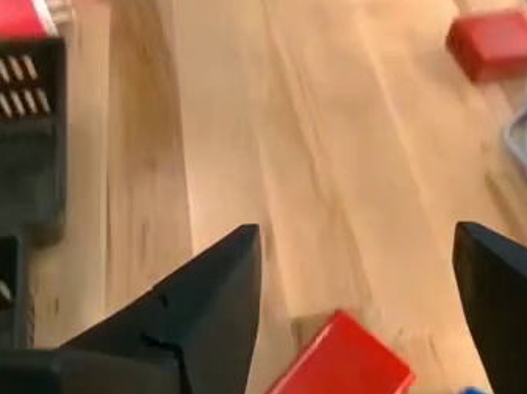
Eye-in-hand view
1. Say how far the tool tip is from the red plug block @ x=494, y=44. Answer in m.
Right now, the red plug block @ x=494, y=44 is 0.278 m from the gripper tips.
